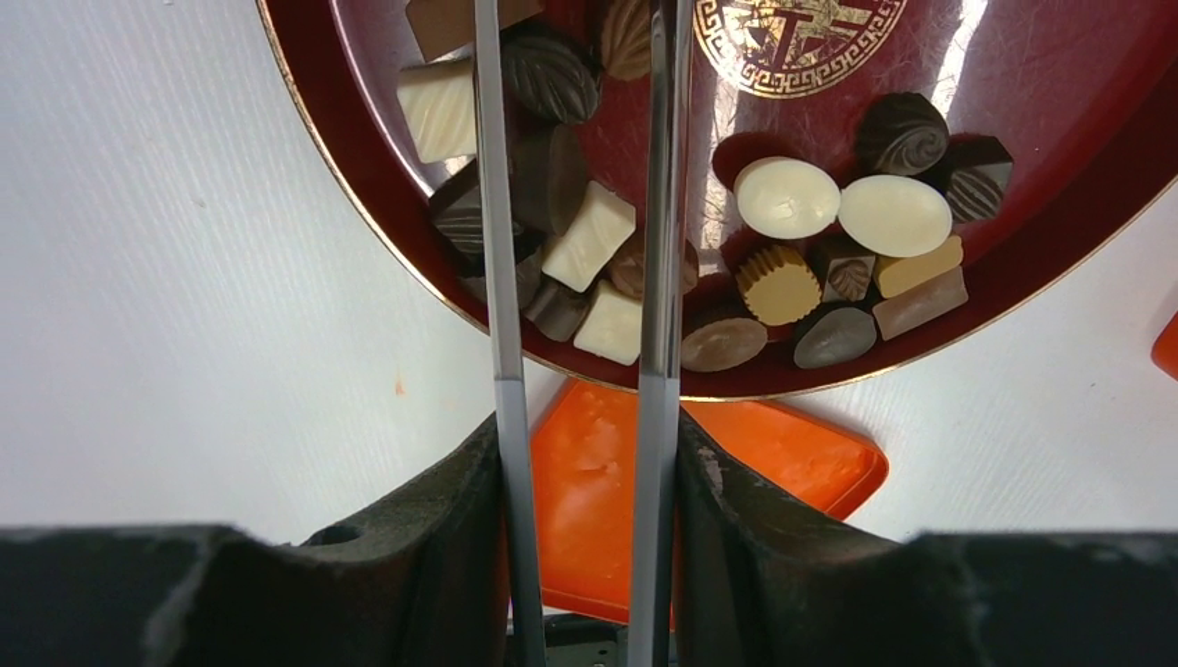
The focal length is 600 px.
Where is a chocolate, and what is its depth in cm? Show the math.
Pixel: (902, 139)
Edge pixels: (901, 93), (901, 174)
Apparent size = 174 - 93 = 81 px
Actual size ≈ 2.7 cm
Distance = focal length × actual size / apparent size = 600 × 2.7 / 81 = 20.0 cm
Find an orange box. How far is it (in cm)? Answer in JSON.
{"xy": [811, 457], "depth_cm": 30.8}
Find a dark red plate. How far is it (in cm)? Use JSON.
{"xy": [1045, 72], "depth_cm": 20.4}
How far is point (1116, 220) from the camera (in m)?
0.218
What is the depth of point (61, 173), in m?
0.194
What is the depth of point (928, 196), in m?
0.207
